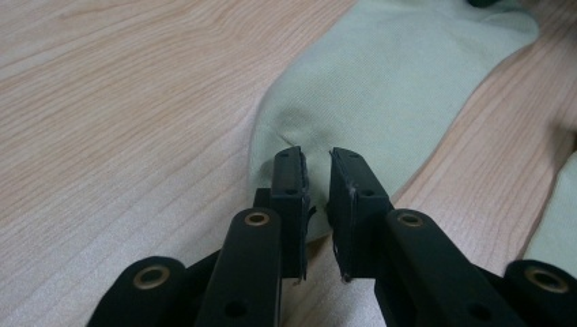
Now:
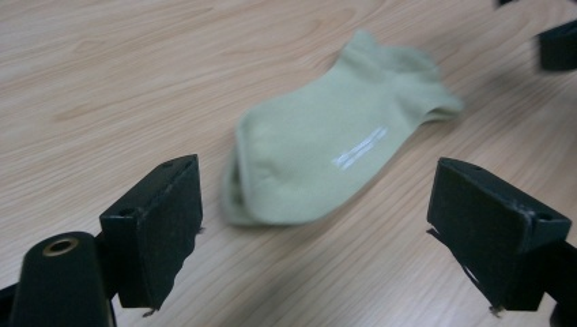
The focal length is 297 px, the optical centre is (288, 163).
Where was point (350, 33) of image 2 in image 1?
out of view
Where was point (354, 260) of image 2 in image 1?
out of view
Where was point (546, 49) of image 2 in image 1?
moved
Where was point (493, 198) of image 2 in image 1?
on the gripper
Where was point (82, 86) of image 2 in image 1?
out of view
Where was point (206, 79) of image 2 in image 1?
[27, 66]
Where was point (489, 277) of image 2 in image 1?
on the gripper
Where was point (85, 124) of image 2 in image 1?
out of view
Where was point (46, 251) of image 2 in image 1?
on the gripper
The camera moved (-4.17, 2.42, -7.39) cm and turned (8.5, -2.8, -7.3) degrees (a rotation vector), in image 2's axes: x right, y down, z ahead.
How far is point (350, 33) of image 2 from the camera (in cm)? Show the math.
In image 1: out of view, so can't triangulate
Estimated depth ≈ 26.3 cm
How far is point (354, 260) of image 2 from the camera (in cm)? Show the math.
In image 1: out of view, so can't triangulate
Estimated depth ≈ 15.3 cm
